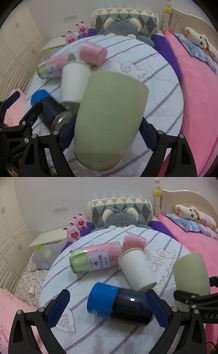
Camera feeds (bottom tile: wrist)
Range to the round striped table located at (x=94, y=336) in mm?
about 138 millimetres
Is it the case that the point at (x=124, y=244) lies farther from the camera than the blue-capped dark bottle located at (x=118, y=302)? Reply YES or NO.
YES
The pink cup located at (x=134, y=243) is less than 200 millimetres from camera, true? Reply YES or NO.
NO
distance from camera to the point at (x=74, y=296) in mm?
about 203 millimetres
Q: distance between the white paper cup located at (x=136, y=268) and the pink cup located at (x=134, y=243) in mm?
about 100 millimetres
How far into the scene is the white paper cup located at (x=136, y=268), counting from the camera in mm?
about 180 millimetres
Range to the point at (x=44, y=242) in mm?
about 1004 millimetres
Farther one, the point at (x=136, y=278) or the point at (x=160, y=206)?
the point at (x=160, y=206)
